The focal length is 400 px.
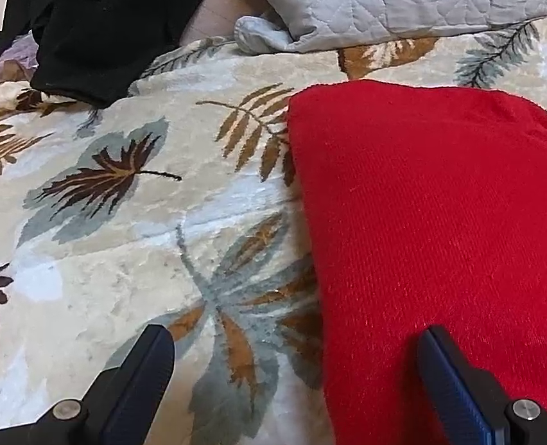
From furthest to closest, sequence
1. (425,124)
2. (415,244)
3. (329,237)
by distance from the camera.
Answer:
(425,124) > (329,237) > (415,244)

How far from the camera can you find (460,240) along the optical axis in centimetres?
14.2

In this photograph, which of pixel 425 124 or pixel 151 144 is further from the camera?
pixel 151 144

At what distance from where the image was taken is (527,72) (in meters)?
0.32

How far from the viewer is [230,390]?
0.18m

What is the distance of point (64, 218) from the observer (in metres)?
0.28

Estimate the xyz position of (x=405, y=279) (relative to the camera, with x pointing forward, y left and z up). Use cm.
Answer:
(13.9, -4.9, -2.1)

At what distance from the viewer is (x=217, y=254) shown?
23.9 cm

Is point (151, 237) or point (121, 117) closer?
point (151, 237)

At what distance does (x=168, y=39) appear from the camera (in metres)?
0.46

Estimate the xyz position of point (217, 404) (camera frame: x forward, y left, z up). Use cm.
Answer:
(17.6, 2.8, -8.8)

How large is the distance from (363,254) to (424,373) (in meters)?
0.06

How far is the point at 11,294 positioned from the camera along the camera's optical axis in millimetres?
237

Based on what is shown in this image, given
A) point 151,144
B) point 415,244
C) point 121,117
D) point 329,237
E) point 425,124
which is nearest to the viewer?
point 415,244

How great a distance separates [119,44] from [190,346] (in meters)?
0.39

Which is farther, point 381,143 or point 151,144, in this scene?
point 151,144

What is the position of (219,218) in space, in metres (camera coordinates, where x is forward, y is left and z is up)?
(0.259, 0.035, 0.003)

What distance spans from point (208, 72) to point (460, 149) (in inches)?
11.30

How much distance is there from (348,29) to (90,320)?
33.8cm

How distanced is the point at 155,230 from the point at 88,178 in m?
0.11

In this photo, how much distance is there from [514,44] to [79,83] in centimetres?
51.2

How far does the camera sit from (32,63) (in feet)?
1.55

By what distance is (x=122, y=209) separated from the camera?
0.28m
